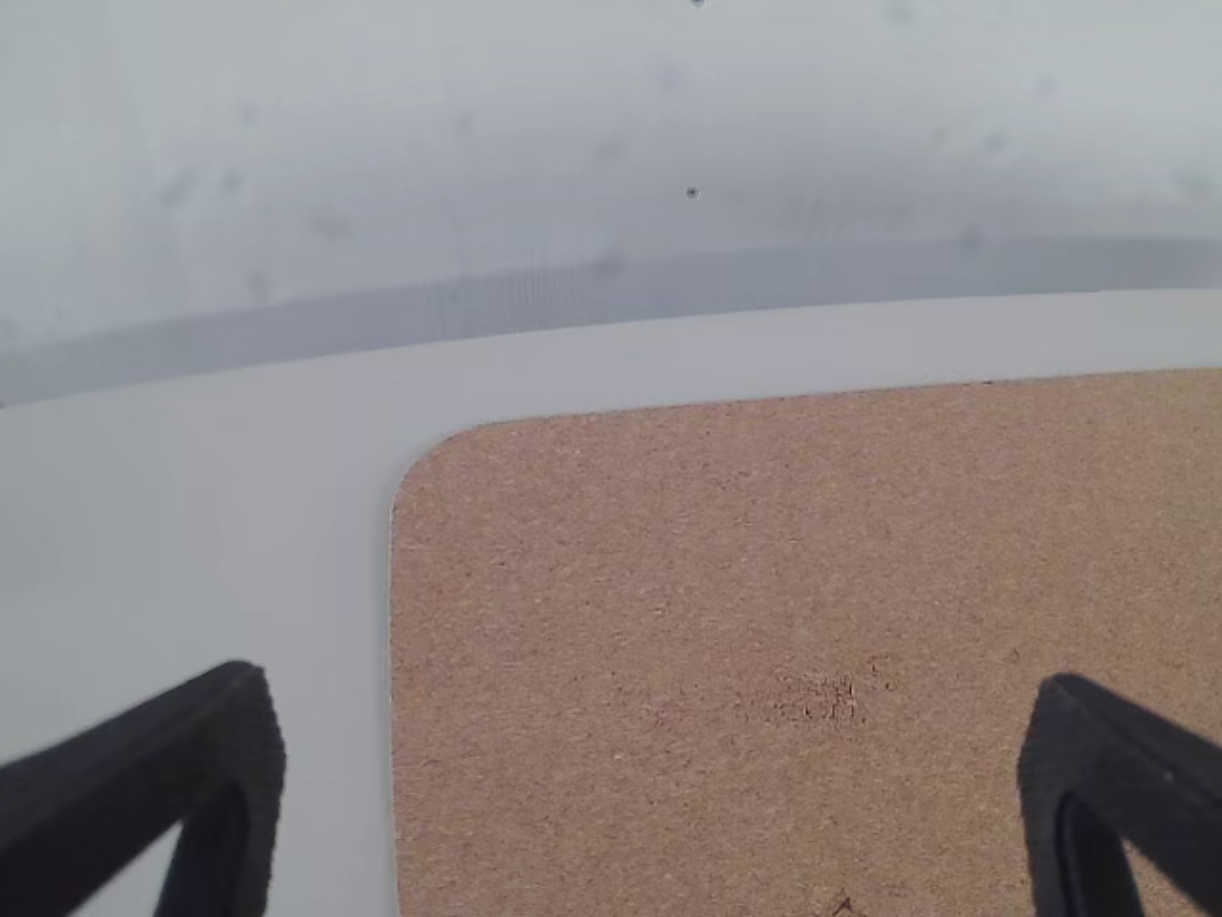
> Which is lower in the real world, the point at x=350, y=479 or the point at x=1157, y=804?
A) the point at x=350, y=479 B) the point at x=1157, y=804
A
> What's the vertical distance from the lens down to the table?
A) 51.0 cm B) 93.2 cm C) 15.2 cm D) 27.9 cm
D
